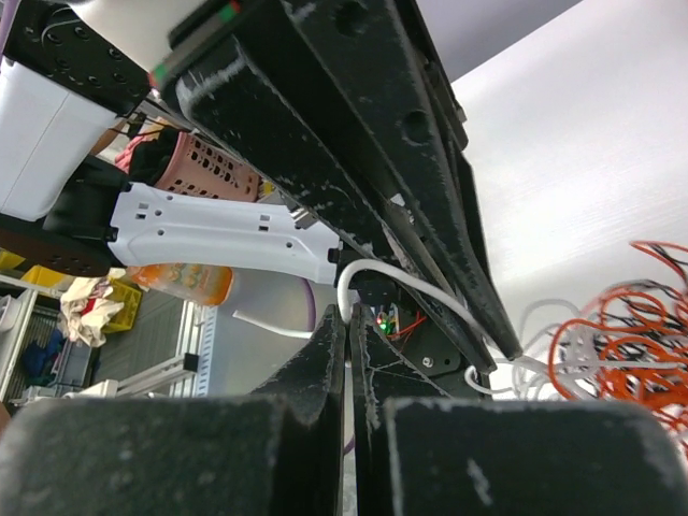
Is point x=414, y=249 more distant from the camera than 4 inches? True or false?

true

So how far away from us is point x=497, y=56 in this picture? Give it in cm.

around 56.9 centimetres

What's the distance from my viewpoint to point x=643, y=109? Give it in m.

around 0.418 metres

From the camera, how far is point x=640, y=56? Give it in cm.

around 43.8 centimetres

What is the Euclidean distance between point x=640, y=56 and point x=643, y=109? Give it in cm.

around 6.1 centimetres

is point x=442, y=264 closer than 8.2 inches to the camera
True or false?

true

